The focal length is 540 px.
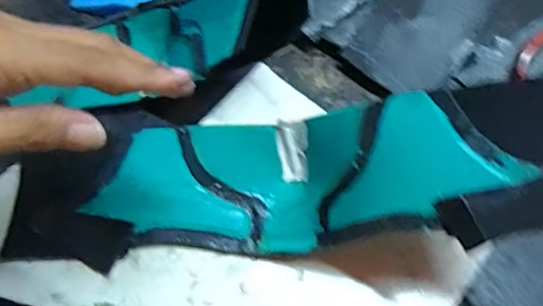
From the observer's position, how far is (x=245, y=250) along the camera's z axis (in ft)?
1.202

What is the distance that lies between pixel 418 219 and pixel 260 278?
11.9cm

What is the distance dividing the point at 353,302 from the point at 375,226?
7.6 centimetres

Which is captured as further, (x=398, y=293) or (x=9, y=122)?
(x=398, y=293)

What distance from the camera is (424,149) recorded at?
30.0 centimetres

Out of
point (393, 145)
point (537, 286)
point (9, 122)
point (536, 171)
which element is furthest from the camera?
point (537, 286)

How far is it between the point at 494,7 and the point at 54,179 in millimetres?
353

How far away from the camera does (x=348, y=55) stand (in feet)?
1.485

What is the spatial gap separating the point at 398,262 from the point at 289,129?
119mm

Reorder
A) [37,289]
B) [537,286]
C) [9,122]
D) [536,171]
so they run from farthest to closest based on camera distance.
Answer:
[537,286] → [37,289] → [536,171] → [9,122]

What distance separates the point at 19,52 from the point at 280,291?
8.89 inches

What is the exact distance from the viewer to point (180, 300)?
0.354m

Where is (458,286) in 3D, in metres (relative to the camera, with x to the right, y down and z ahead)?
(0.128, 0.091, 0.369)

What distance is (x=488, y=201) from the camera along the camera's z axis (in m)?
0.280

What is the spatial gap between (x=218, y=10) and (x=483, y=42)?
8.55 inches

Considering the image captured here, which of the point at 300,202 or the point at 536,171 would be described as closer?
the point at 536,171

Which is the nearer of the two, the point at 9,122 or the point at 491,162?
the point at 9,122

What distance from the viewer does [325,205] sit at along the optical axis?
1.145ft

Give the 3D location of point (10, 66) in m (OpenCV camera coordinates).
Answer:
(-0.101, -0.034, 0.206)

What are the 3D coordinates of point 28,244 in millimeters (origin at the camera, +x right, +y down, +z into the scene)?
(-163, 61, 362)

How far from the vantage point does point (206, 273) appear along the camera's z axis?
0.361 metres

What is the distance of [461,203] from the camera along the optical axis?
0.935 feet

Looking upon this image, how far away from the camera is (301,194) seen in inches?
14.83
